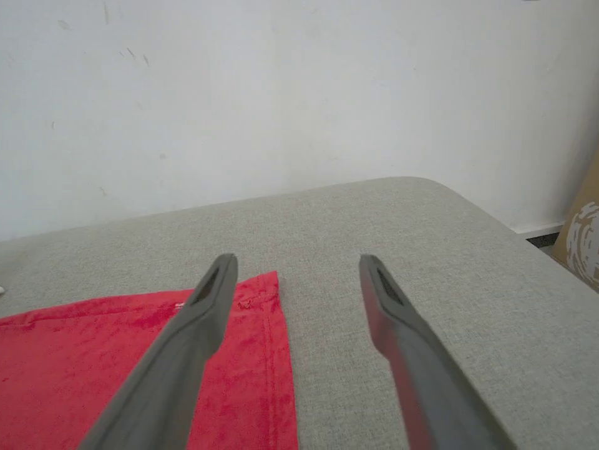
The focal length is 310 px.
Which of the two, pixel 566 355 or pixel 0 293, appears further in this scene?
pixel 0 293

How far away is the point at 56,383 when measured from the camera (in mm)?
202

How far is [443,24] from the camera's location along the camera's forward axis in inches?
20.68

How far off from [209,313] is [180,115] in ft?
1.739

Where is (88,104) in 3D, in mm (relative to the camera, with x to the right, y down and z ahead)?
(-340, -194, 507)

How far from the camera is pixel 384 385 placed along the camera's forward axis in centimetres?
18.8

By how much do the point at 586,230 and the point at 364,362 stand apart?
30.32 inches

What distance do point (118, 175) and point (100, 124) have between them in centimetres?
8.8

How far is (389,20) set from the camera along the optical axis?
0.513m

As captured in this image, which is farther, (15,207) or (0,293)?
(15,207)

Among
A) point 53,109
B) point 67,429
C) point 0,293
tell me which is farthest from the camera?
point 53,109

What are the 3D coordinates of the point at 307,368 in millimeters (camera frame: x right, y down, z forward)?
(5, 96, 201)

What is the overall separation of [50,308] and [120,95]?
15.10 inches

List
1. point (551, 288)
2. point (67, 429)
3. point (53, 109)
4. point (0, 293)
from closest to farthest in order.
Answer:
point (67, 429) < point (551, 288) < point (0, 293) < point (53, 109)

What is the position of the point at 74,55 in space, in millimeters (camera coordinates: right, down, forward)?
(-339, -255, 474)

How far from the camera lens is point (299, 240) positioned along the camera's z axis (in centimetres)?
33.2

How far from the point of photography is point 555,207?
0.741m

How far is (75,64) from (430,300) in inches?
23.25

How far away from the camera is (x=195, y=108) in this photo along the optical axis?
533mm

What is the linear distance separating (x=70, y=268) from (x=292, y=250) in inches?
9.62

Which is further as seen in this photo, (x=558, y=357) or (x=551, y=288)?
(x=551, y=288)

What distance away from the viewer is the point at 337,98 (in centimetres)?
55.7

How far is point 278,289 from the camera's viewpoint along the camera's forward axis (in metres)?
0.265
